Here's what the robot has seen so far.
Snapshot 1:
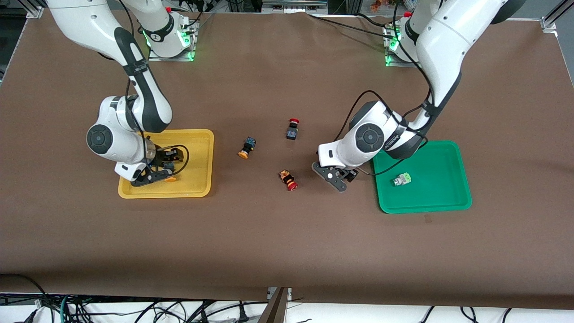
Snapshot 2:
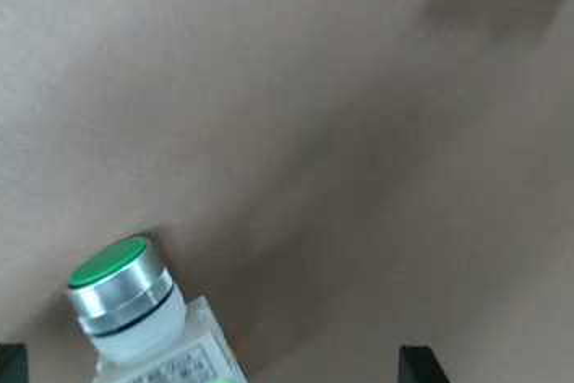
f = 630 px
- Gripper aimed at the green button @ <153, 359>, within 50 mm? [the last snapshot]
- Yes
